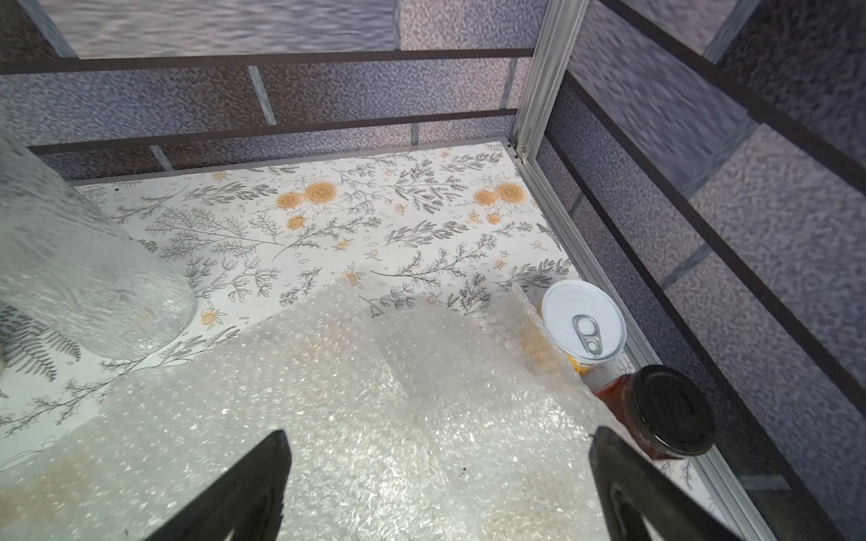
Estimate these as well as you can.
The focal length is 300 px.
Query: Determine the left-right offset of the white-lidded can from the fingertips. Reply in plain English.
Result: For the white-lidded can: 0.123 metres to the right.
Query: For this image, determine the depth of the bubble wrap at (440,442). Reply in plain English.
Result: Roughly 0.258 metres.
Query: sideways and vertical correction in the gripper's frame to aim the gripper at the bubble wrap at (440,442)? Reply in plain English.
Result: Move the gripper 0.001 metres to the right and 0.148 metres down.
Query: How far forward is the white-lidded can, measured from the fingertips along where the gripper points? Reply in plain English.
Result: The white-lidded can: 0.171 metres.
